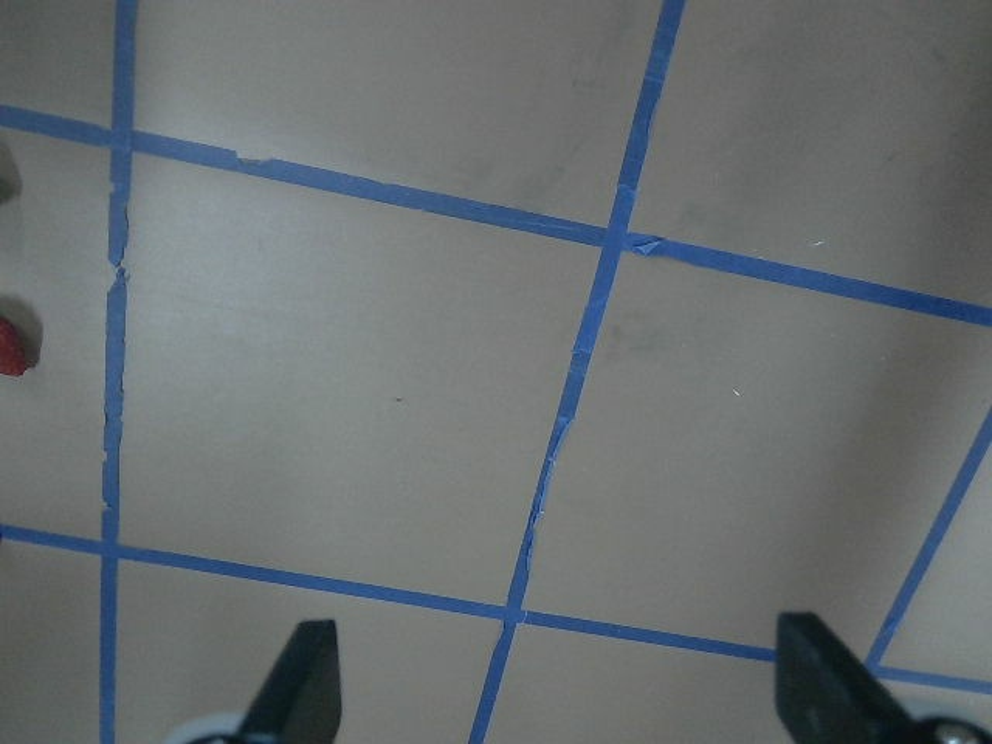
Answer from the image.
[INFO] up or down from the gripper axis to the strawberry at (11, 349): up
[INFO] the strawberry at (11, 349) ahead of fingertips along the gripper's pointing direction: 20 centimetres
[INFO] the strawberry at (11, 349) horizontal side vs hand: left
